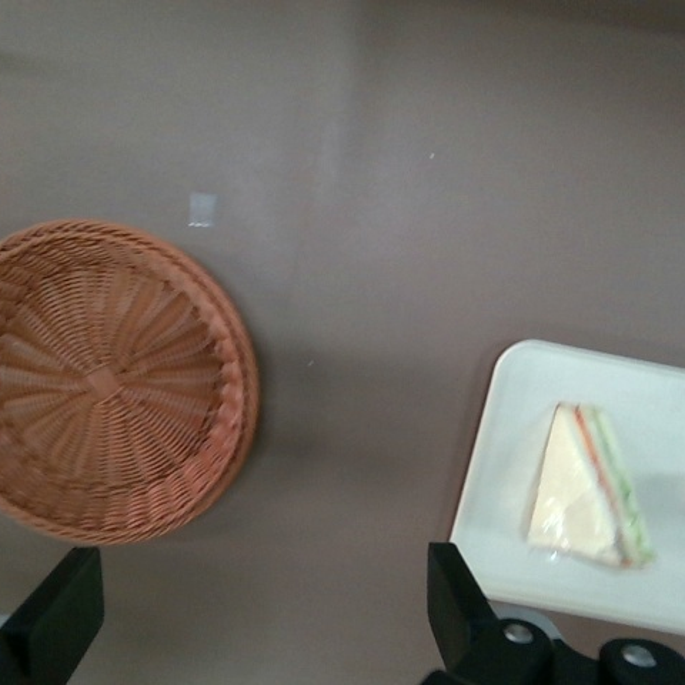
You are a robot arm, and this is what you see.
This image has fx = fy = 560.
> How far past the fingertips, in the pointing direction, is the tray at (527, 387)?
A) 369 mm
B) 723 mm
A
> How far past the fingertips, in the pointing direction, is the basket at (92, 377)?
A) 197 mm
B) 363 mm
B
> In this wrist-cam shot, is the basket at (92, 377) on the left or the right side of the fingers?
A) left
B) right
A
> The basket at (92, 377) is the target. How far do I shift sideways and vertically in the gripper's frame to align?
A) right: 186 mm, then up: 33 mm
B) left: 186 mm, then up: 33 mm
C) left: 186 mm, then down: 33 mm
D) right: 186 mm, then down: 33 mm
C
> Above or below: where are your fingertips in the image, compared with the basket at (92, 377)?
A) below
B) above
A
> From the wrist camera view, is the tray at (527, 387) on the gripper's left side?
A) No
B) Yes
A
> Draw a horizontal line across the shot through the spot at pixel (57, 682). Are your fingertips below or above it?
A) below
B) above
B
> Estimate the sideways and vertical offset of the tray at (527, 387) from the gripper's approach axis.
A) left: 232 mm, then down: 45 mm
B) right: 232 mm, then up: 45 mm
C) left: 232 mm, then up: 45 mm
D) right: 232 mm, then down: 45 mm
D
